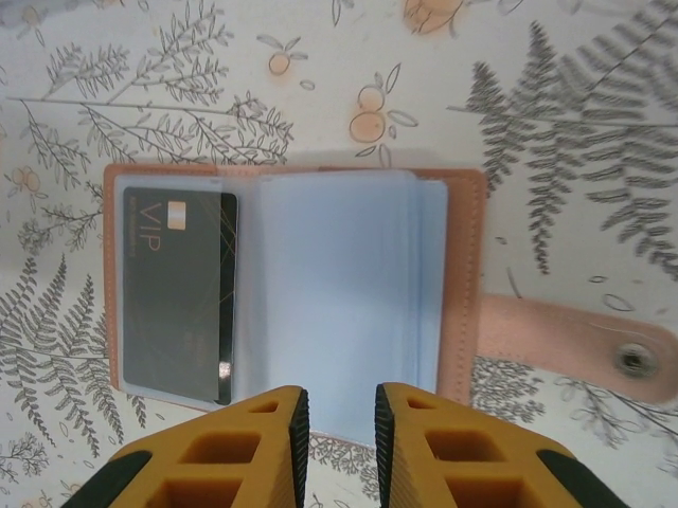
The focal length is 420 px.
1. Check whether the distance from the camera to the card holder near (297, 286) is below 8.5 inches. Return a boolean.
True
2. Compute the norm of the vector from the point at (117, 88) to the dark card near (180, 297). A rough figure will do.
4 inches.
3. the point at (576, 56) or the point at (45, 330) nearer to camera
The point at (576, 56).
4. For this image, determine the depth of the point at (309, 329). A rough figure will do.
6 inches.
5. Tell me how far into the scene the point at (117, 88) sits, measured from the camera. A rough figure will do.
7 inches.
6. I want to know how far the dark card near (180, 297) is from the camera. A rough figure will do.
7 inches.
